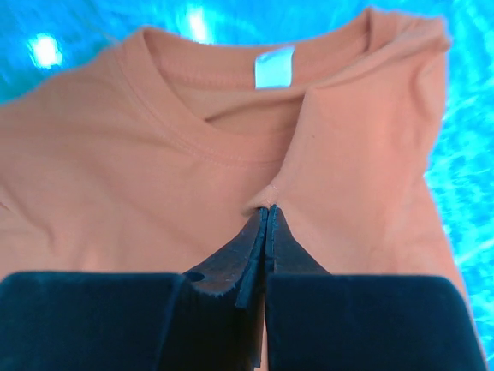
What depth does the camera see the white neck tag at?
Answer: 9.3 inches from the camera.
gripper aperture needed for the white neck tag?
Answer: It's about 1.1 inches across.
